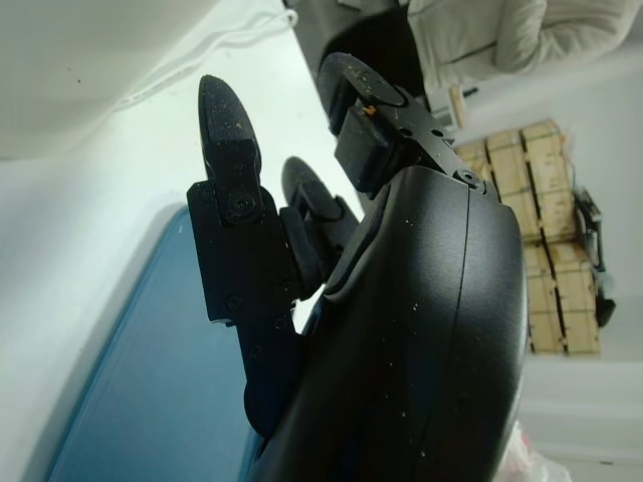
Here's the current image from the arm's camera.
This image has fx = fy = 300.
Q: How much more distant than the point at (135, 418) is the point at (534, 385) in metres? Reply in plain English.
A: Along the depth axis, the point at (534, 385) lies beyond the point at (135, 418) by 3.22 m.
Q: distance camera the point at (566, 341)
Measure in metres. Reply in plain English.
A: The point at (566, 341) sits 3.31 m from the camera.
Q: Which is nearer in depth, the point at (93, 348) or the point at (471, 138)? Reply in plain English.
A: Of the point at (93, 348) and the point at (471, 138), the shallower in depth is the point at (93, 348).
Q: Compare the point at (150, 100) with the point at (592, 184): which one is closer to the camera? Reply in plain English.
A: Comparing how far the point at (150, 100) and the point at (592, 184) are from the camera, the nearer is the point at (150, 100).
